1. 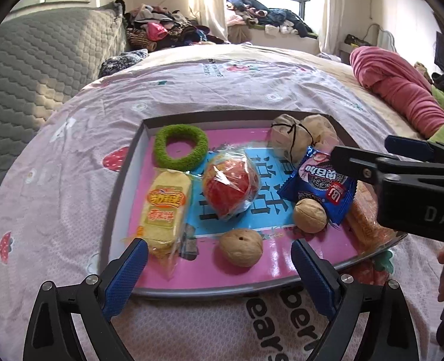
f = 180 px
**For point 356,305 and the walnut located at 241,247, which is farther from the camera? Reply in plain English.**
As for point 356,305 and the walnut located at 241,247, the farther away is the walnut located at 241,247.

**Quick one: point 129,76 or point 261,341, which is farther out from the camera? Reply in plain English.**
Of point 261,341 and point 129,76, the one sitting further away is point 129,76.

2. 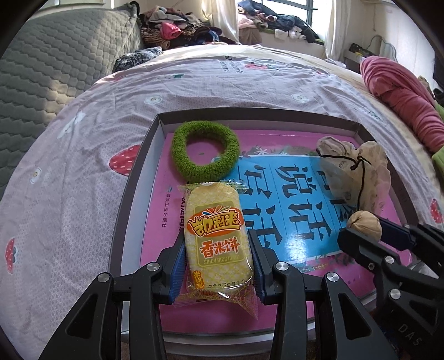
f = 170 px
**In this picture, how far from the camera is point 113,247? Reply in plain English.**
The camera is separated from point 113,247 by 9.8 centimetres.

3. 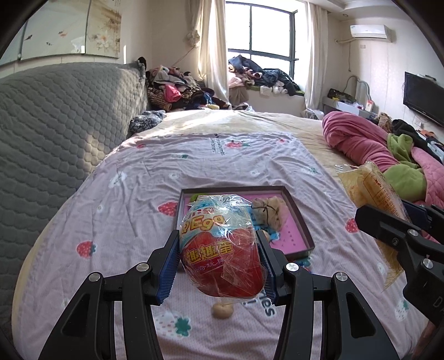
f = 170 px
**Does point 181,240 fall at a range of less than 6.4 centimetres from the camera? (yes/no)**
No.

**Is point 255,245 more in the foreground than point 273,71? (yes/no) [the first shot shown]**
Yes.

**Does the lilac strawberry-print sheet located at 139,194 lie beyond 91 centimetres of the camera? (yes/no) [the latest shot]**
No.

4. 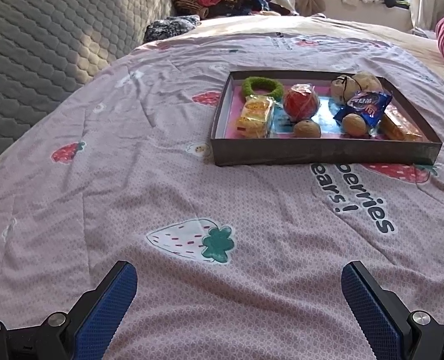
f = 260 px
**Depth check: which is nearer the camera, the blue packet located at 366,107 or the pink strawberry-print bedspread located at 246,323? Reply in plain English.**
For the blue packet located at 366,107 versus the pink strawberry-print bedspread located at 246,323, closer to the camera is the pink strawberry-print bedspread.

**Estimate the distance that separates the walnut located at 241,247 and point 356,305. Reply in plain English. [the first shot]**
The distance separating the walnut located at 241,247 and point 356,305 is roughly 9.2 centimetres.

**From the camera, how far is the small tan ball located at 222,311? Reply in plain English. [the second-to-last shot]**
From where the picture was taken, the small tan ball located at 222,311 is about 22.8 centimetres away.

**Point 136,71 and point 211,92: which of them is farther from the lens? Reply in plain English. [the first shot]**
Measured from the camera, the farther of point 136,71 and point 211,92 is point 136,71.

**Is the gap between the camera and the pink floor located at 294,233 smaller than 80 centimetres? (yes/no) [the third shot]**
Yes.

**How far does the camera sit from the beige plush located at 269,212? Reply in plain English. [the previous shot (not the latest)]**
The camera's distance to the beige plush located at 269,212 comes out to 38.9 centimetres.

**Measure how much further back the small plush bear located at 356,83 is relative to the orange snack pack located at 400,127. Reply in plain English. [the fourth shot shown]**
The depth offset of the small plush bear located at 356,83 relative to the orange snack pack located at 400,127 is 7.9 centimetres.

